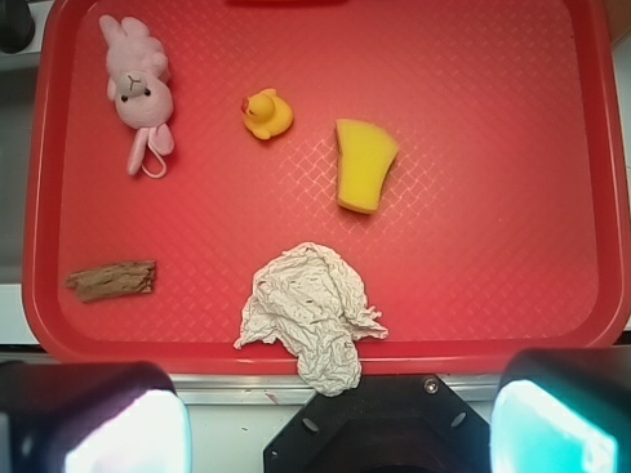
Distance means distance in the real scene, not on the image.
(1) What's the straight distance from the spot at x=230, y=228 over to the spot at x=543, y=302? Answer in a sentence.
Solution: The spot at x=543, y=302 lies at a distance from the spot at x=230, y=228 of about 224 mm.
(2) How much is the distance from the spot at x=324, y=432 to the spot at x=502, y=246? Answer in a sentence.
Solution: The distance of the spot at x=324, y=432 from the spot at x=502, y=246 is about 173 mm.
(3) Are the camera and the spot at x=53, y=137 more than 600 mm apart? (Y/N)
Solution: N.
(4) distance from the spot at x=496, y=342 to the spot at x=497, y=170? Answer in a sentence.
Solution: In the real scene, the spot at x=496, y=342 and the spot at x=497, y=170 are separated by 120 mm, point to point.
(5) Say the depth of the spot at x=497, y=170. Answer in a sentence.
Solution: Seen from the camera, the spot at x=497, y=170 lies at a depth of 297 mm.
